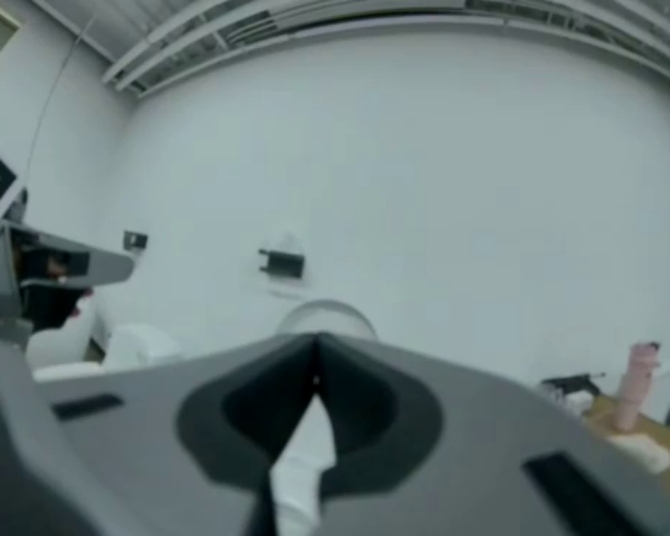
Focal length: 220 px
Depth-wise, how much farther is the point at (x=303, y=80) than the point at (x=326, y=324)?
27.1 cm

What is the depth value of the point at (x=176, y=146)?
113.8 cm

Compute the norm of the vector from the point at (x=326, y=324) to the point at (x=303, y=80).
124.7 cm

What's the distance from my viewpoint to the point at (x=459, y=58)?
75.0 cm

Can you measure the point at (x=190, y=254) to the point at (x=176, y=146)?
83.5 cm

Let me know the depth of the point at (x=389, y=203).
81.6 cm

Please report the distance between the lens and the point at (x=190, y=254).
102.7 cm

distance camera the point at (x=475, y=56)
72.9 cm

